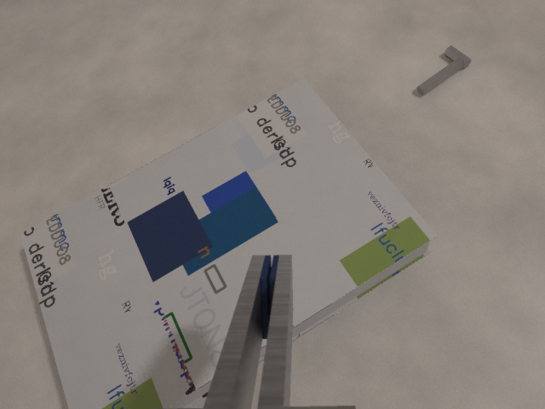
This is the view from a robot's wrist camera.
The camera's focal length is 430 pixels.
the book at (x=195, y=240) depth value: 9.5 inches.
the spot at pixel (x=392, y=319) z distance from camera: 8.9 inches.
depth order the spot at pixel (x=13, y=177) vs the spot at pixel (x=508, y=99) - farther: The spot at pixel (x=13, y=177).
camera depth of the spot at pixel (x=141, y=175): 10.6 inches.
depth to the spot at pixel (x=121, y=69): 13.9 inches.
